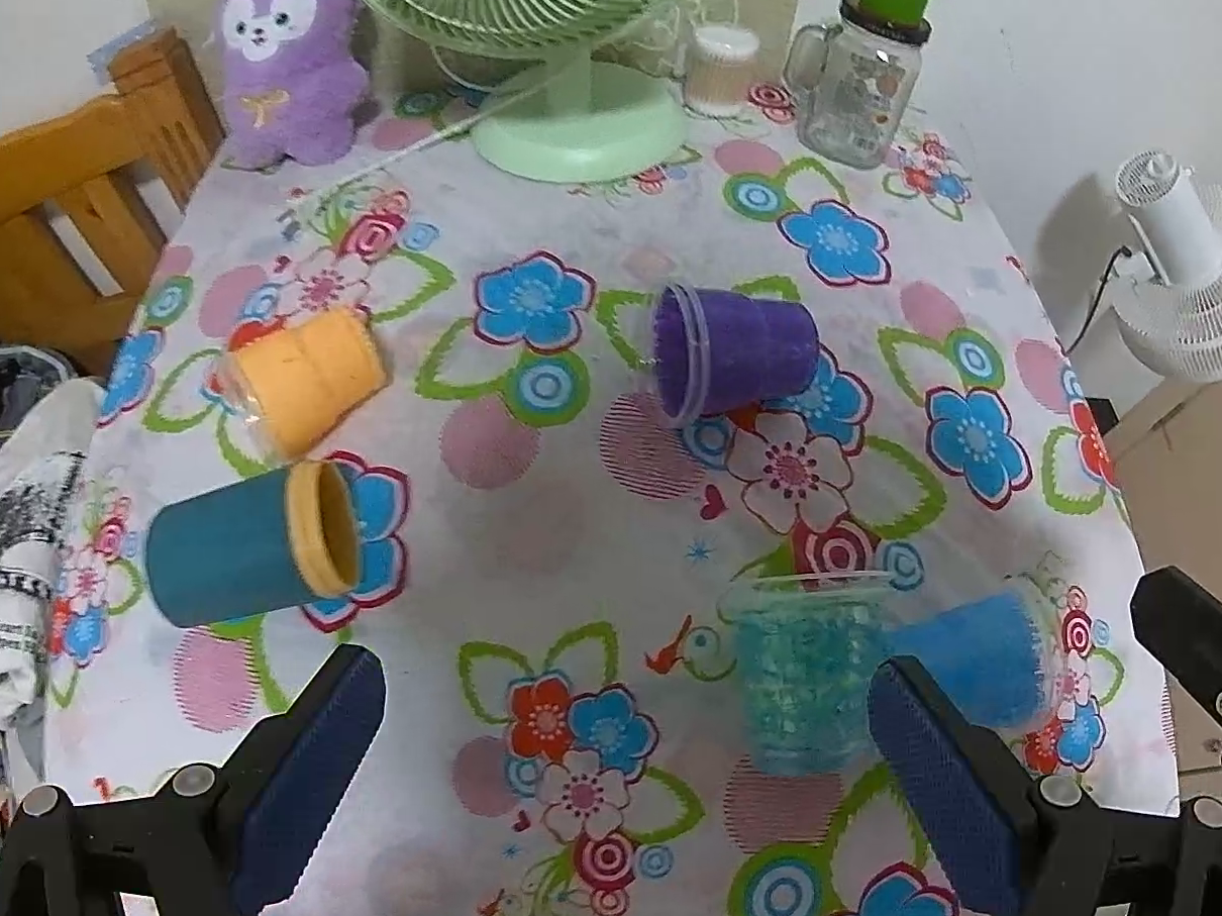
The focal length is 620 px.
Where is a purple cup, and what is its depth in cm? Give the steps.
Pixel: (732, 363)
Endpoints: (734, 292), (739, 409)
Size in pixels = √((739 - 734)² + (409 - 292)²) = 117 px
Actual size ≈ 5.9 cm
Distance from the camera = focal length · actual size / size in pixels = 620 · 5.9 / 117 = 31.3 cm
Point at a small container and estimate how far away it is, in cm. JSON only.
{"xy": [722, 69], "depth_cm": 42.8}
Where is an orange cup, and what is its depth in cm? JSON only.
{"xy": [312, 388], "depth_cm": 28.5}
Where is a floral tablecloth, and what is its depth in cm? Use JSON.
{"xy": [575, 540], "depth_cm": 30.7}
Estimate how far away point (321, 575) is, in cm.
24.9
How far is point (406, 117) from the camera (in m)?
0.465
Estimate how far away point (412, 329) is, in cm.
36.0
